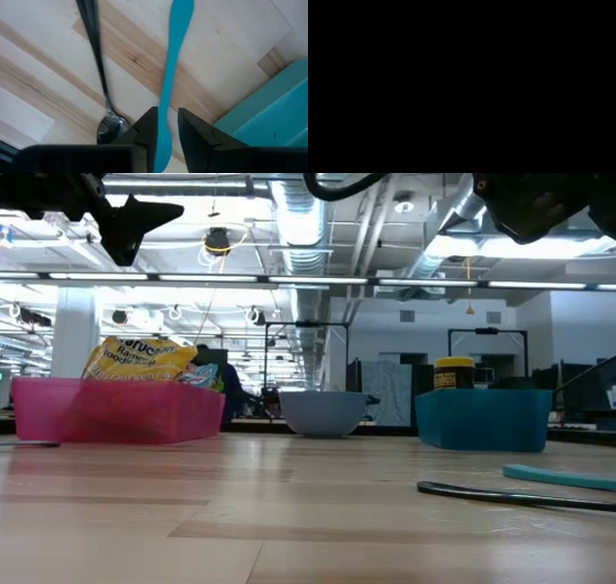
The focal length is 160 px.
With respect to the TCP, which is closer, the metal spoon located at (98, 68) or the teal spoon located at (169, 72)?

The hand is nearer to either the metal spoon located at (98, 68) or the teal spoon located at (169, 72), and that one is the teal spoon.

